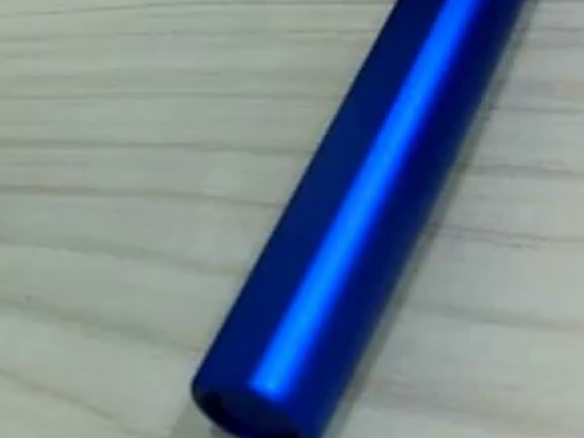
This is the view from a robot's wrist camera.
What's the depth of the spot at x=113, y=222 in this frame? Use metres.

0.117

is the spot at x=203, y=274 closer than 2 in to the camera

No

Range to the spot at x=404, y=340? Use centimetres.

9.7

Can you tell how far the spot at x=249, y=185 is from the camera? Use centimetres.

11.4

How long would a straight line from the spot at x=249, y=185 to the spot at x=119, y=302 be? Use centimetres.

1.7

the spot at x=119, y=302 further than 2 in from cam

Yes

